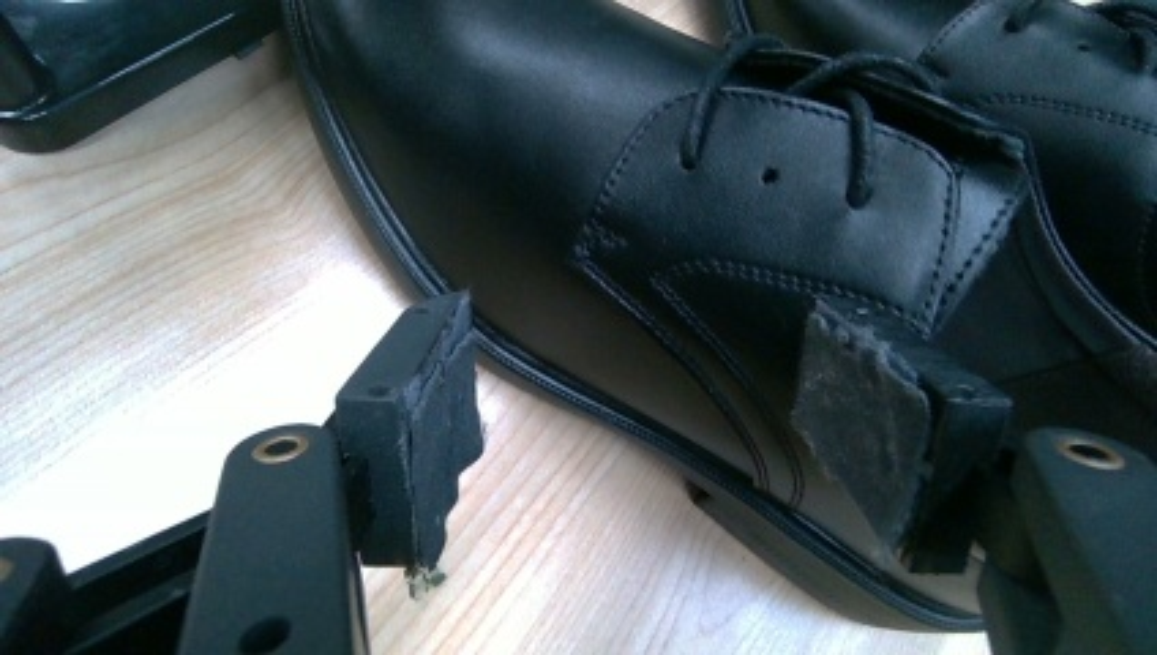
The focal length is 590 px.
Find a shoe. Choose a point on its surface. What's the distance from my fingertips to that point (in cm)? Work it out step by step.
Where the fingertips would meet: at (631, 338), depth ≈ 11.2 cm
Shoe: at (732, 227), depth ≈ 12.2 cm
Forward = object depth - fingertip depth = 12.2 - 11.2 = 1.0 cm
Right of the fingertips ≈ 2.2 cm
Down from the fingertips ≈ -2.3 cm
Straight-line distance = sqrt(forward^2 + right^2 + down^2) = sqrt(1.0^2 + 2.2^2 + (-2.3)^2) = 3.3 cm
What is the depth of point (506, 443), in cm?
17.4
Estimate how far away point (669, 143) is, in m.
0.128
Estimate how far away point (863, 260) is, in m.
0.112
